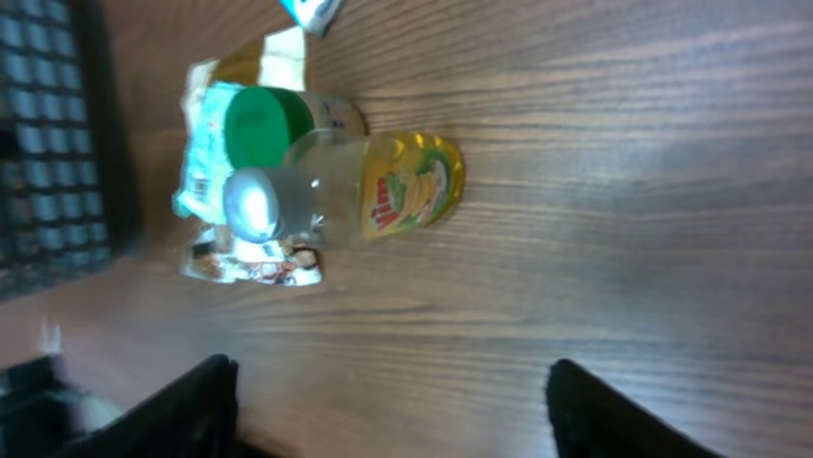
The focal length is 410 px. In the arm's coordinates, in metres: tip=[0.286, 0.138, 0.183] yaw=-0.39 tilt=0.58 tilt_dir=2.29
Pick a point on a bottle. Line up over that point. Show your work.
Bottle: at (360, 188)
Going straight down, the gripper lands at: (561, 235)
Gap right in the image ≈ -0.072 m
Gap up in the image ≈ 0.034 m
Image right, in the arm's axes = (cos(yaw), sin(yaw)) = (cos(-0.39), sin(-0.39)) = (0.925, -0.380)
Image up, in the arm's axes = (-sin(yaw), cos(yaw)) = (0.380, 0.925)
Move = gap right × image right + gap up × image up = -0.072 × (0.925, -0.380) + 0.034 × (0.380, 0.925) = (-0.054, 0.059) m
Target = tip + move = (0.286, 0.138) + (-0.054, 0.059) = (0.232, 0.197) m
Length of the move = √((-0.054)² + 0.059²) = 0.080 m
Lined up before the move (within 0.02 m)? 0.080 ≥ 0.02, so no
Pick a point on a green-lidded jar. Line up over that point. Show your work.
Green-lidded jar: at (272, 113)
Going straight down, the gripper lands at: (561, 235)
Gap right in the image ≈ -0.162 m
Gap up in the image ≈ 0.074 m
Image right, in the arm's axes = (cos(yaw), sin(yaw)) = (cos(-0.39), sin(-0.39)) = (0.925, -0.380)
Image up, in the arm's axes = (-sin(yaw), cos(yaw)) = (0.380, 0.925)
Move = gap right × image right + gap up × image up = -0.162 × (0.925, -0.380) + 0.074 × (0.380, 0.925) = (-0.122, 0.130) m
Target = tip + move = (0.286, 0.138) + (-0.122, 0.130) = (0.164, 0.268) m
Length of the move = √((-0.122)² + 0.130²) = 0.178 m
Lined up before the move (within 0.02 m)? 0.178 ≥ 0.02, so no
